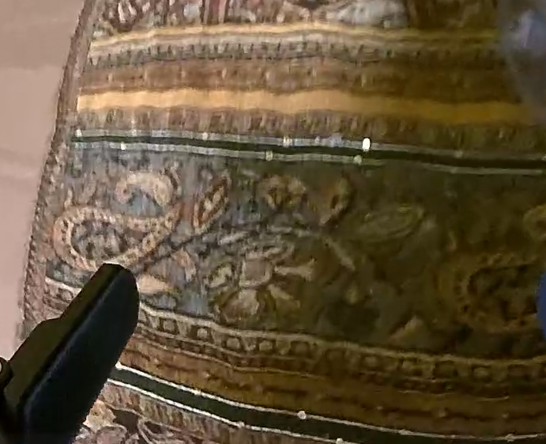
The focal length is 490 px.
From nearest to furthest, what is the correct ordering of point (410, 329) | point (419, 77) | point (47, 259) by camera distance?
point (410, 329), point (419, 77), point (47, 259)

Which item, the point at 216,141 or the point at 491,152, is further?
the point at 216,141

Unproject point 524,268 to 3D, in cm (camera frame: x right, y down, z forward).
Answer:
(8.8, 2.0, 15.6)

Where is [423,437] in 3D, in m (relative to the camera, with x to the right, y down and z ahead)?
(0.049, 0.076, 0.151)

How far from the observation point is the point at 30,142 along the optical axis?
0.241 m

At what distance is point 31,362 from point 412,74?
0.173m

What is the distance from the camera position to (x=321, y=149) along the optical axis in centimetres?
19.1

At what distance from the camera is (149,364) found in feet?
0.611

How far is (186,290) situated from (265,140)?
0.226 ft

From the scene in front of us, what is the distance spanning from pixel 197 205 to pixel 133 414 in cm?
9.2

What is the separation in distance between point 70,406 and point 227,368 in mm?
98

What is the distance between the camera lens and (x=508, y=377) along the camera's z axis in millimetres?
148

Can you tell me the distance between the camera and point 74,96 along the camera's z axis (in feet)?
0.784

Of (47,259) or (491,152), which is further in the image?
(47,259)

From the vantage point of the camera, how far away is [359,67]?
196mm

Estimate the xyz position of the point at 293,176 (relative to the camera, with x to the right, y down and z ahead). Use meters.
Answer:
(0.008, -0.018, 0.191)

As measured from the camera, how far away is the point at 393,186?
0.178 meters

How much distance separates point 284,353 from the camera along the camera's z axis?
6.82 inches

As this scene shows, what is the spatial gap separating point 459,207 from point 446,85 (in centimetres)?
5.3

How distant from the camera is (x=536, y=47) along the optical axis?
0.133 m

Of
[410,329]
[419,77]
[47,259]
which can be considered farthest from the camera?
[47,259]

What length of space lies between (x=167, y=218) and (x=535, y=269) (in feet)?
0.476

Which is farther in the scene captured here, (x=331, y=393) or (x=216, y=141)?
(x=216, y=141)
